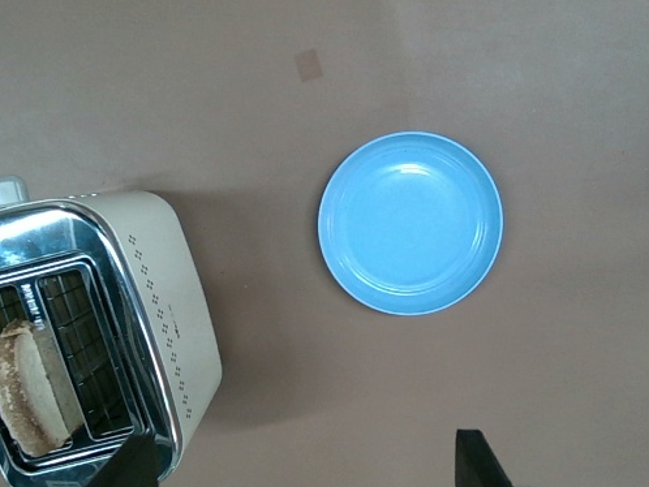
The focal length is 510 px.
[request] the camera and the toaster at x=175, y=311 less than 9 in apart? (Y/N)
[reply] N
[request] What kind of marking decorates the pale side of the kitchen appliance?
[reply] It has rows of small dark dots grouped in little clusters.
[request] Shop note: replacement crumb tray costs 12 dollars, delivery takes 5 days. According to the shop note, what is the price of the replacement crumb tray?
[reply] 12 dollars
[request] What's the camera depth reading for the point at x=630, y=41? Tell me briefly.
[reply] 20.9 in, roughly.
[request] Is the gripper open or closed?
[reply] The gripper is open, with its two dark fingers spread well apart.
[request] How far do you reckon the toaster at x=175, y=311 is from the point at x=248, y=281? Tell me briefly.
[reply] My estimate is 4.9 in.
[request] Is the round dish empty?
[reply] Yes, it's empty.
